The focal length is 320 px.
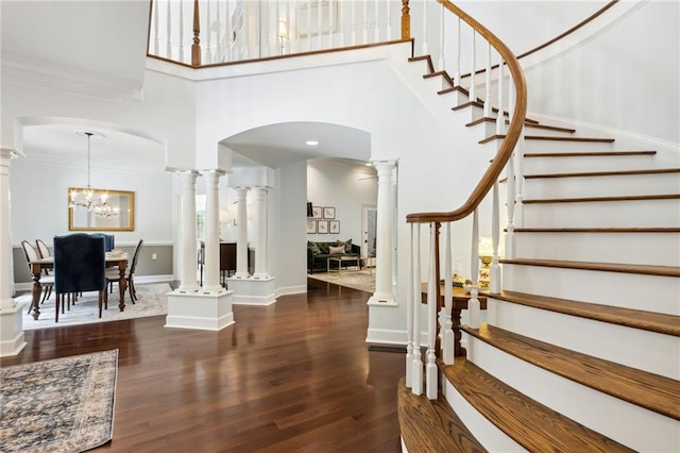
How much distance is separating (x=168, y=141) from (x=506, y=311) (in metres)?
3.72

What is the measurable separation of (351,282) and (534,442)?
614 cm

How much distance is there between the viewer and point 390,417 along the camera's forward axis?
2.00 m

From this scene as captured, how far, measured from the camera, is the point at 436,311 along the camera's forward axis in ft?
5.67

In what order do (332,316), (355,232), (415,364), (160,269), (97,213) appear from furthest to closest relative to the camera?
(355,232), (160,269), (97,213), (332,316), (415,364)

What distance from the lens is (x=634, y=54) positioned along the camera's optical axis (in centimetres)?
268

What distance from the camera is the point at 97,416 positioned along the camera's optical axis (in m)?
1.98

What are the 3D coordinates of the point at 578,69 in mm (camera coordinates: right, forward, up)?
(2327, 3148, 1529)

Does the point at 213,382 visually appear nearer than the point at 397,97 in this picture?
Yes

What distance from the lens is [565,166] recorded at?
2439 mm

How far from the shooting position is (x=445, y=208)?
3.07m

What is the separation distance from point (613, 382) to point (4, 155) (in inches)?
182

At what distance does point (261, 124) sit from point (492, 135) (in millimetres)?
2355

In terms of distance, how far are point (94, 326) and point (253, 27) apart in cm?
458

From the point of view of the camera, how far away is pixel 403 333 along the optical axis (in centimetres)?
327

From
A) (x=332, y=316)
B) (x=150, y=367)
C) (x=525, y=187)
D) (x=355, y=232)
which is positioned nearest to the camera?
(x=525, y=187)

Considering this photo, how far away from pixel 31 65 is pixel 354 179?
8.22m

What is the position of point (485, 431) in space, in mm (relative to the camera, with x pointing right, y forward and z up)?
(581, 1292, -819)

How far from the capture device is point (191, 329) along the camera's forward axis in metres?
3.75

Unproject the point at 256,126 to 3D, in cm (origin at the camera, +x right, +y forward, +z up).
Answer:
(-93, 361, 112)

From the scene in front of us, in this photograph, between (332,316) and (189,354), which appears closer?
(189,354)

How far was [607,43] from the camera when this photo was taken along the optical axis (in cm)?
289
